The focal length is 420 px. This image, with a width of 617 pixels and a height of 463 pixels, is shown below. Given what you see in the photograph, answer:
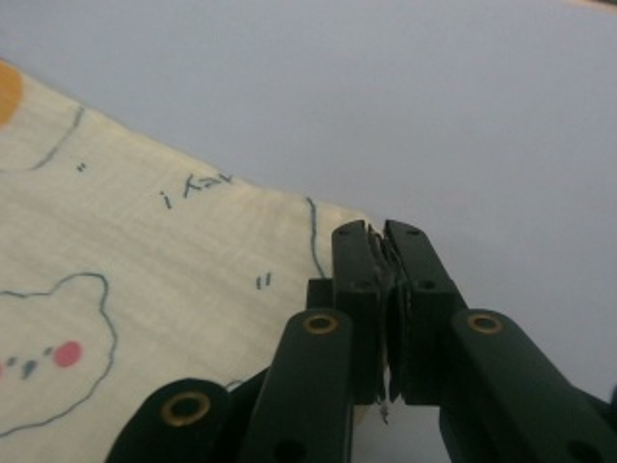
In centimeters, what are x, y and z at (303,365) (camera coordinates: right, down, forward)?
(-0.1, 2.0, 6.1)

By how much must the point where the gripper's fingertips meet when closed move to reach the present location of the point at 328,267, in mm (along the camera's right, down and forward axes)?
(-10, 5, 25)

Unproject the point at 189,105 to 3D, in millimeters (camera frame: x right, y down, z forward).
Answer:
(-50, -53, 181)

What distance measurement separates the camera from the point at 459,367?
6.6cm

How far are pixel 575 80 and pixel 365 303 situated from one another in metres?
0.16

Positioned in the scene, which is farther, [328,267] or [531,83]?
[531,83]

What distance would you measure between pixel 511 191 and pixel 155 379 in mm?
133

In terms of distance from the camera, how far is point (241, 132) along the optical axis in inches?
6.72

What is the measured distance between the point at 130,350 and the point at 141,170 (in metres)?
0.07

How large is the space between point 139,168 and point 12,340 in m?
0.07

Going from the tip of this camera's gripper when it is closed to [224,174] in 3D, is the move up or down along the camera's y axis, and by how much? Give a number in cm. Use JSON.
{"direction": "up", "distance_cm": 2.8}

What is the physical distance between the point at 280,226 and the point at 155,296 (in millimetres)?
46

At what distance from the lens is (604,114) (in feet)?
0.53

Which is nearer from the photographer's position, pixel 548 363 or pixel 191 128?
pixel 548 363

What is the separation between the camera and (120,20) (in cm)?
21.5

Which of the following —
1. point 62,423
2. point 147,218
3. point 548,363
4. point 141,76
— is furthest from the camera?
point 141,76

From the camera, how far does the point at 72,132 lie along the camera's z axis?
0.583 ft

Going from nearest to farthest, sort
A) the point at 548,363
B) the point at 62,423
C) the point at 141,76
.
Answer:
the point at 548,363
the point at 62,423
the point at 141,76

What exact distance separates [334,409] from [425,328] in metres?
0.03

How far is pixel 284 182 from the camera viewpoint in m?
0.16

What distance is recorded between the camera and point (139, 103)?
0.602 ft

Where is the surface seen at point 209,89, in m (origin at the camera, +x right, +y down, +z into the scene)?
(-0.043, -0.061, 0.185)

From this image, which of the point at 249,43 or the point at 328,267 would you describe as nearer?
the point at 328,267

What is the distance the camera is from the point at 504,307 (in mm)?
126

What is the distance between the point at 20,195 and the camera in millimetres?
163

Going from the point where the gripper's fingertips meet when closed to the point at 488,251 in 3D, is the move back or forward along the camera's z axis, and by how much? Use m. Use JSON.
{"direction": "forward", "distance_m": 0.024}

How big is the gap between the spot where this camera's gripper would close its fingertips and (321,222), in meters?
0.04
